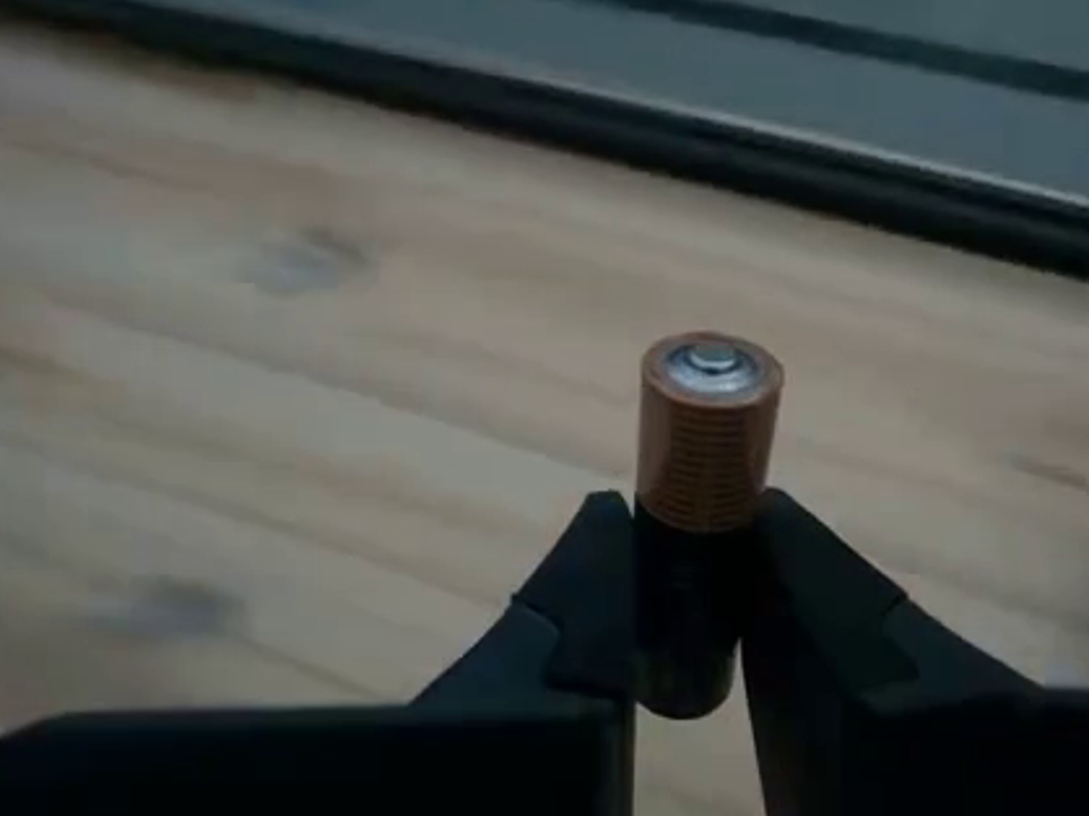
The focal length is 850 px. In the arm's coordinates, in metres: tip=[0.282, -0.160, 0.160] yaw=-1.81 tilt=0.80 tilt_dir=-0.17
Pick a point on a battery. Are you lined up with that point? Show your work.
Battery: pixel (710, 430)
Going straight down, the gripper lands at: (676, 524)
Error right in the picture ≈ 0.004 m
Error up in the picture ≈ 0.001 m
Picture right, in the arm's axes = (cos(yaw), sin(yaw)) = (cos(-1.81), sin(-1.81)) = (-0.237, -0.972)
Picture up, in the arm's axes = (-sin(yaw), cos(yaw)) = (0.972, -0.237)
Move = error right × picture right + error up × picture up = 0.004 × (-0.237, -0.972) + 0.001 × (0.972, -0.237) = (0.000, -0.004) m
Target = tip + move = (0.282, -0.160) + (0.000, -0.004) = (0.282, -0.164) m
Length of the move = √(0.000² + (-0.004)²) = 0.004 m
Lined up (within 0.02 m)? 0.004 < 0.02, so yes
